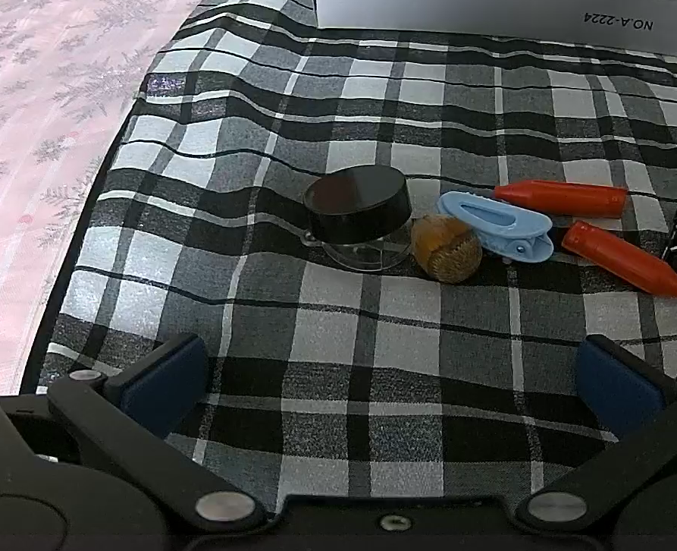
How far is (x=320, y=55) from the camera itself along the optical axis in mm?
254

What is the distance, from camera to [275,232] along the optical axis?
0.604ft

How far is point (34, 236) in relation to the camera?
193mm

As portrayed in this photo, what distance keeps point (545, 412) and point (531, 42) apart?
0.193 meters

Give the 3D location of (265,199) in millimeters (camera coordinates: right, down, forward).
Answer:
(-25, -26, 193)

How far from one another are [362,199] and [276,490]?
0.088m

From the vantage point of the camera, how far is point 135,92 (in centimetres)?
24.2

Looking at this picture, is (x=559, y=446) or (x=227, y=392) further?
(x=227, y=392)

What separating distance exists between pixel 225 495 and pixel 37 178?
0.196 meters

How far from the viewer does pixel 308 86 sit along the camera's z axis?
238mm

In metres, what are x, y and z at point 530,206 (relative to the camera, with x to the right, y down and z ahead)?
(0.065, -0.023, 0.183)

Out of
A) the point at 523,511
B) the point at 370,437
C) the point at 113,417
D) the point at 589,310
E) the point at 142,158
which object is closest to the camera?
the point at 523,511

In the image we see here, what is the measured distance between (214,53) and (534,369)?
0.191 m

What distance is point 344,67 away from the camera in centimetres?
24.8

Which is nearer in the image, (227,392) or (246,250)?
(227,392)

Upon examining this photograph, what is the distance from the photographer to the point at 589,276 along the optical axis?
0.555 feet

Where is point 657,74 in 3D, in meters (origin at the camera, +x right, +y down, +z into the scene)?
(0.155, -0.095, 0.232)

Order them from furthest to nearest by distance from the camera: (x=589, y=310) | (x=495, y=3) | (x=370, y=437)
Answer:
1. (x=495, y=3)
2. (x=589, y=310)
3. (x=370, y=437)

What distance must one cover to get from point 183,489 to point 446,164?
162 millimetres

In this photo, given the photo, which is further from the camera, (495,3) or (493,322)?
(495,3)

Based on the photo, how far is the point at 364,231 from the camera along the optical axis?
0.559 feet

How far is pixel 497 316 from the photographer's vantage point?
163 millimetres
